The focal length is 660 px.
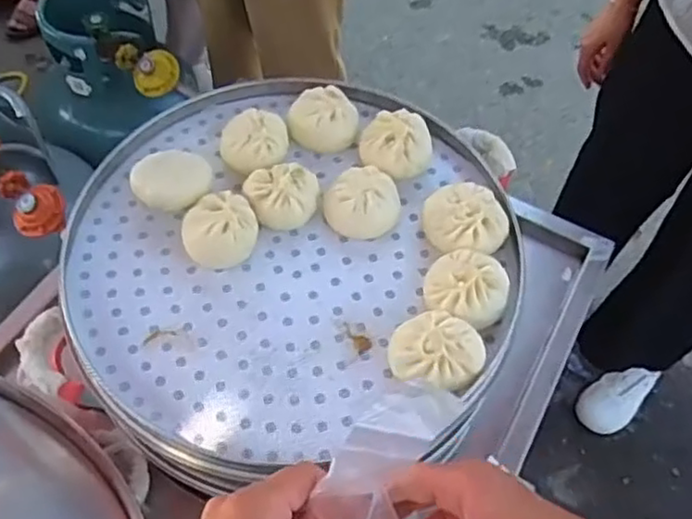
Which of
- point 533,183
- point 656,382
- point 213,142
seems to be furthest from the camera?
point 533,183

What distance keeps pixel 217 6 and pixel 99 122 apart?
0.32 metres

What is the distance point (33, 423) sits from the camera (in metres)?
0.67

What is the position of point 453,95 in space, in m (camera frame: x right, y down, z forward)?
(0.317, -0.483, 1.969)

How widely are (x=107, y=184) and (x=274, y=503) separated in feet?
1.65

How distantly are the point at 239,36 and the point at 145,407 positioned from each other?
38.29 inches

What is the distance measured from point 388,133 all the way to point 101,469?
0.47 m

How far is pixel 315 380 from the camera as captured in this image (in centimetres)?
63.2

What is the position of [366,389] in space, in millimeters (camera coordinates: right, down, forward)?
(19, 123, 627)

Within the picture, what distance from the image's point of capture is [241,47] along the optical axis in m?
1.41

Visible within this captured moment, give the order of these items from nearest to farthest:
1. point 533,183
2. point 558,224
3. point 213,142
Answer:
1. point 213,142
2. point 558,224
3. point 533,183

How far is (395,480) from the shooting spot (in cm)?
36.4

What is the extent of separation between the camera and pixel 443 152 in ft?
2.57

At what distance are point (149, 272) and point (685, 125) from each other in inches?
30.68

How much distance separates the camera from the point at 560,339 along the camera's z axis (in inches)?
32.07

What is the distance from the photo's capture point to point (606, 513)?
1.46 meters

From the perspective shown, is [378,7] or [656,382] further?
[378,7]

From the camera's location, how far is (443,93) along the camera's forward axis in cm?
198.1

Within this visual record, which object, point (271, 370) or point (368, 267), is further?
point (368, 267)

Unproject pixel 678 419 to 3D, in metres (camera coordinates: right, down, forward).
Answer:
(0.741, 0.356, 1.500)

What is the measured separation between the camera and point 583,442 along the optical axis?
1.50m

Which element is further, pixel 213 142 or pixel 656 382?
pixel 656 382

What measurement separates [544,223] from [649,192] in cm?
26.3
